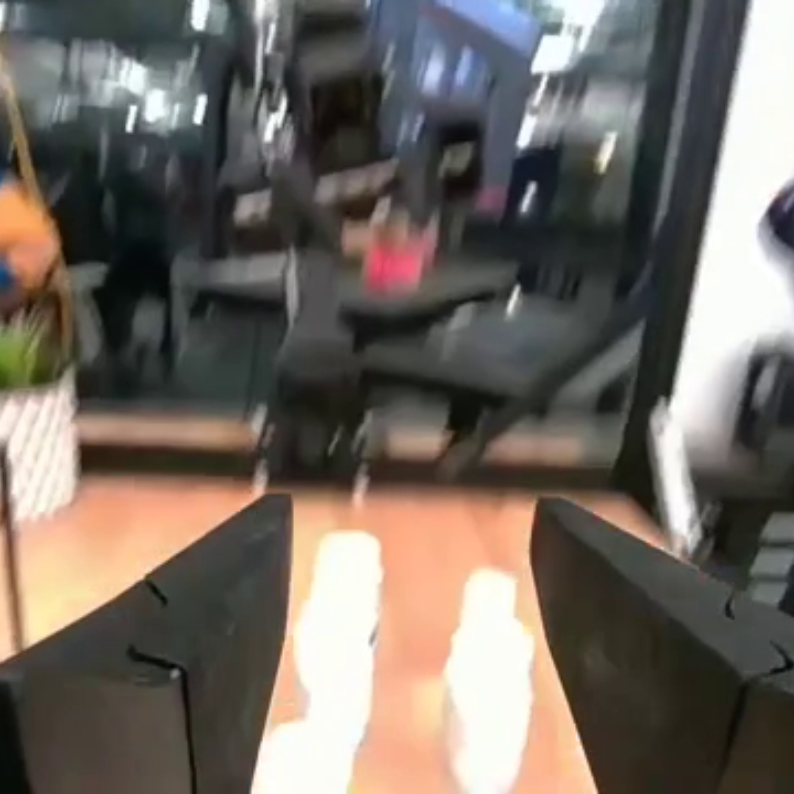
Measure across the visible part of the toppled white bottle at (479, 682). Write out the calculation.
Actual span ≈ 4.6 cm
Edges: (446, 682), (530, 682)
Span in pixels = 530 - 446 = 84 px
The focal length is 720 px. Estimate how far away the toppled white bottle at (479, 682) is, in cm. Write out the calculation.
Distance from the camera = focal length * actual span / span in pixels = 720 * 4.6 / 84 = 39.4 cm
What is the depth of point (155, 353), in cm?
331.6
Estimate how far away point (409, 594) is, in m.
0.595
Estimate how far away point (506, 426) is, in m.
0.787
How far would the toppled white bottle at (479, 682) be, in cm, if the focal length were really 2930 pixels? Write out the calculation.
Distance from the camera = focal length * actual span / span in pixels = 2930 * 4.6 / 84 = 160.5 cm
